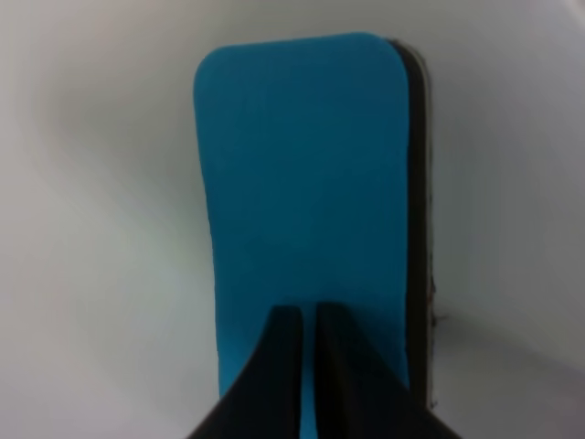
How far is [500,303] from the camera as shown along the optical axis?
120mm

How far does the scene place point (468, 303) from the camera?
123 mm
